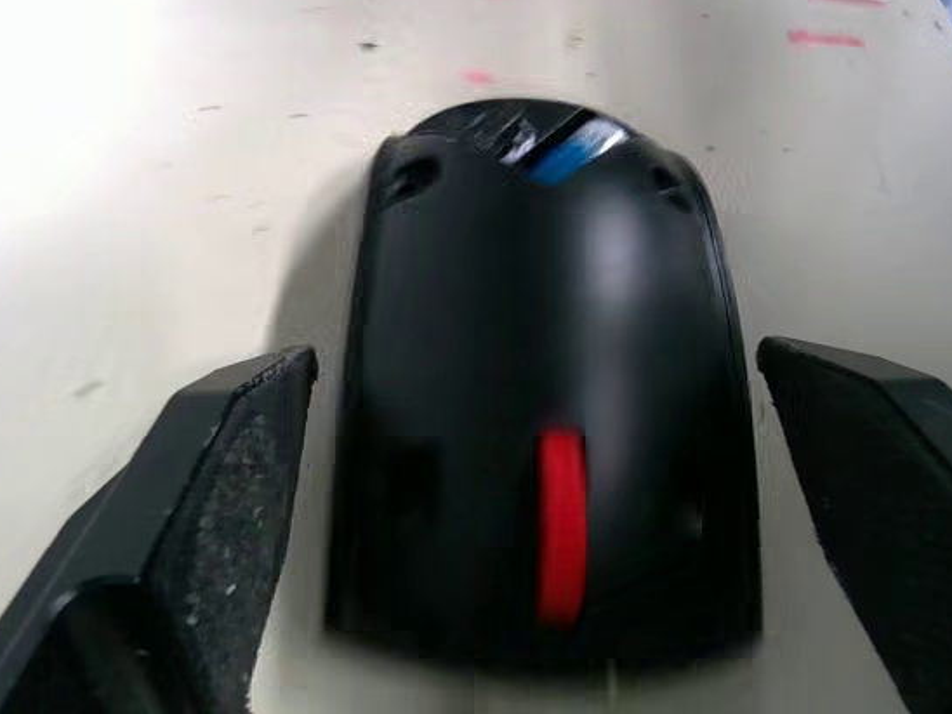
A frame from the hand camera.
Operator: How far is the mouse from where the picture was taken?
[a] 15.7 cm
[b] 8.2 cm
[c] 29.9 cm
Robot: b
Operator: In the real world, how wide is the mouse?
[a] 47.1 cm
[b] 23.8 cm
[c] 6.1 cm
[d] 12.1 cm
Robot: c
